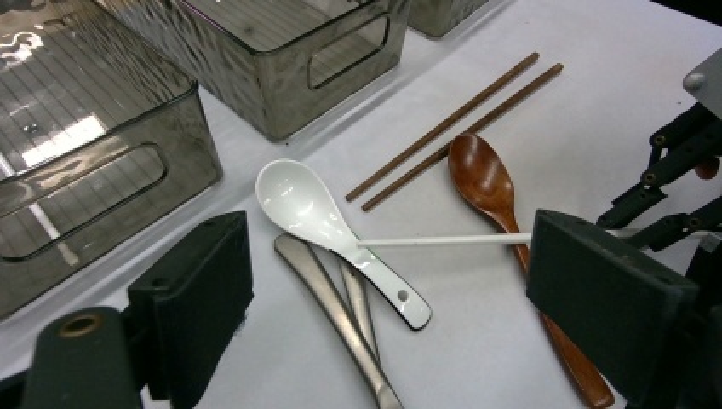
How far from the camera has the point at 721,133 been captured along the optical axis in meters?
0.193

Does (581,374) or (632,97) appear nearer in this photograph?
(581,374)

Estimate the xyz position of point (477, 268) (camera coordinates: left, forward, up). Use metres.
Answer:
(-0.074, 0.233, -0.040)

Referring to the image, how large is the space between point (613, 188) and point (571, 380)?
6.07 inches

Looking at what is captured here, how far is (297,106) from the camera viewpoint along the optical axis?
26.1 cm

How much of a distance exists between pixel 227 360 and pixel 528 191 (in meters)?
0.226

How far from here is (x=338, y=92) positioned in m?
0.290

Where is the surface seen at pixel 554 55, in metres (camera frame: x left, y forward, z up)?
(-0.193, 0.367, 0.150)

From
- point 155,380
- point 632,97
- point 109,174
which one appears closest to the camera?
point 155,380

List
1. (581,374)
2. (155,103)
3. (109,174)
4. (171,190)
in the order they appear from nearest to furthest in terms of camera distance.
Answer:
(581,374) → (171,190) → (109,174) → (155,103)

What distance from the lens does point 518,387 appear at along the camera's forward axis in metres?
0.196

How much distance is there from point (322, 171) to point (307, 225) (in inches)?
2.07

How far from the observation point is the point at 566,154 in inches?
11.53

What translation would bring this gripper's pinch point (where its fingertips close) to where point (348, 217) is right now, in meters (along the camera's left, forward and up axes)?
(0.018, 0.132, -0.001)

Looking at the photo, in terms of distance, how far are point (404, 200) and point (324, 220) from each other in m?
0.060

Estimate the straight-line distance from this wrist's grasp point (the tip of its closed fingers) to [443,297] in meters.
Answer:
0.123

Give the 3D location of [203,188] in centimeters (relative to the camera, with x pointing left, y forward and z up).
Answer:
(10.4, 24.4, 1.1)

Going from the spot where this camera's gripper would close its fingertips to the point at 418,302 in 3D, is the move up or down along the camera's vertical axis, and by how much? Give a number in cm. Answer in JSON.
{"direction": "down", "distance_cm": 4.8}

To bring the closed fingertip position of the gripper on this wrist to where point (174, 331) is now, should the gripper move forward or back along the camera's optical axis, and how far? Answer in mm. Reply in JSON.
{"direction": "back", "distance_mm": 50}

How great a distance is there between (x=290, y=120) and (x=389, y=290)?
14.1 centimetres

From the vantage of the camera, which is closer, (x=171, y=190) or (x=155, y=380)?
(x=155, y=380)

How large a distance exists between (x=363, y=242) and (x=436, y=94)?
16.9cm

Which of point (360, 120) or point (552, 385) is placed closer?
point (552, 385)

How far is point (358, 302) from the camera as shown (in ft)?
0.690

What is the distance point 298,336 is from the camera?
7.94 inches

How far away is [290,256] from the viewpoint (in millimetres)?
221

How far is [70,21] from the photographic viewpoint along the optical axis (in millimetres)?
329
